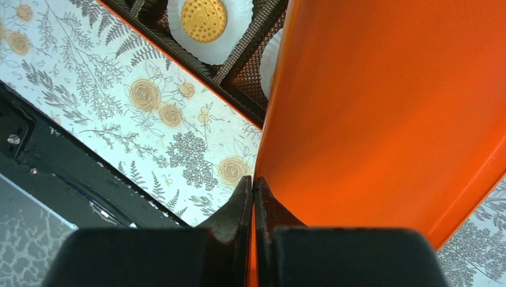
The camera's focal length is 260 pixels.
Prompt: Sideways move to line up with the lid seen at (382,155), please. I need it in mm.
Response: 95mm to the right

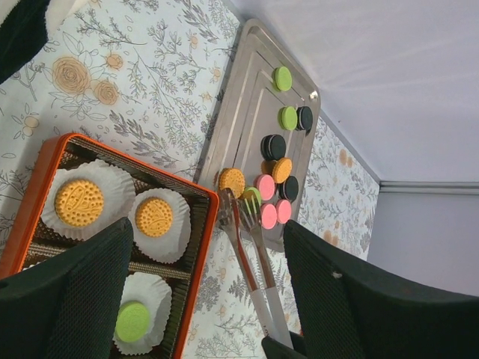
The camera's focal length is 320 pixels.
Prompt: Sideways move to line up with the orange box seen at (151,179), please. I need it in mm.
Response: 71mm to the left

